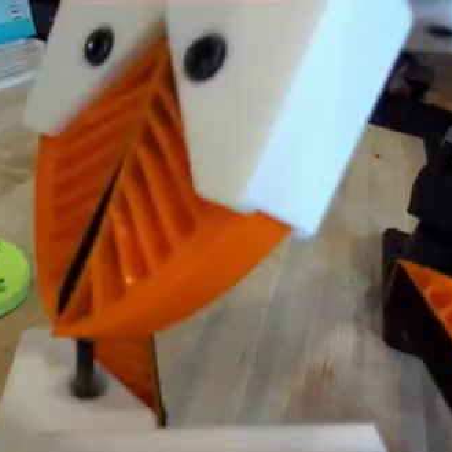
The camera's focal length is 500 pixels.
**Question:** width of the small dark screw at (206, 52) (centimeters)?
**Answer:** 1.1 centimetres

